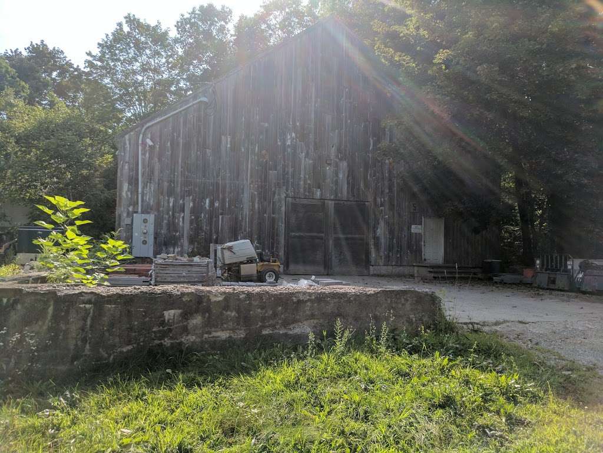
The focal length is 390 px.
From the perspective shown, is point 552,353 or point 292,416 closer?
point 292,416

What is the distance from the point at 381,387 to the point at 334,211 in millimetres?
10811

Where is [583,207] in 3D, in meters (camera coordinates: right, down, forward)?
(8.44, -0.55, 11.79)

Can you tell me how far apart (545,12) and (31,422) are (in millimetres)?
12755

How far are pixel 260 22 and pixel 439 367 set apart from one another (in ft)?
89.5

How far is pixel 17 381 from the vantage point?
120 inches

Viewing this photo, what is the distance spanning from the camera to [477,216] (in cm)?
1445

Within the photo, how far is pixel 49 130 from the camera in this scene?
1770 centimetres

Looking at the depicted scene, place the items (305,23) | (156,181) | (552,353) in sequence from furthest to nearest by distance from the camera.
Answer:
(305,23) → (156,181) → (552,353)

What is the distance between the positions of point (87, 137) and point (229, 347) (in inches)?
728

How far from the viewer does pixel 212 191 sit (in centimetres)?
1216

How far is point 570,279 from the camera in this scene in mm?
11633

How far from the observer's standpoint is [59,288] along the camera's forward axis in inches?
131

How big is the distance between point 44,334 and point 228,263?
6.29m

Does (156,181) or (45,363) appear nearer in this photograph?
(45,363)

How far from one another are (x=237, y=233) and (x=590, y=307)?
30.0ft

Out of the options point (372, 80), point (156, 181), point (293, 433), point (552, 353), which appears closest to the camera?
point (293, 433)

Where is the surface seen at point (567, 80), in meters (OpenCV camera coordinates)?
(6.77, -3.71, 10.05)

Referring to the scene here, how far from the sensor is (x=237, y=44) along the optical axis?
27.0 meters

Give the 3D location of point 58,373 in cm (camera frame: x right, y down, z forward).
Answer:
(-196, 118, 318)

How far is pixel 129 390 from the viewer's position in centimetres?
294

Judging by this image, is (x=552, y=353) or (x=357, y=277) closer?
(x=552, y=353)

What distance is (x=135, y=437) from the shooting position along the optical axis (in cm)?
235
